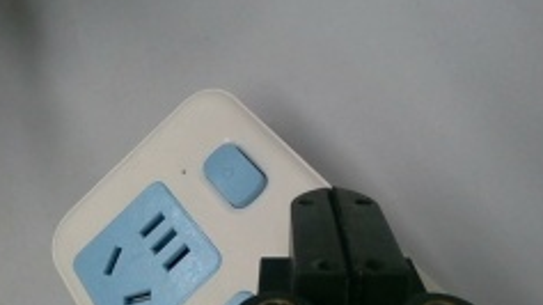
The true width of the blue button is 0.01 m.
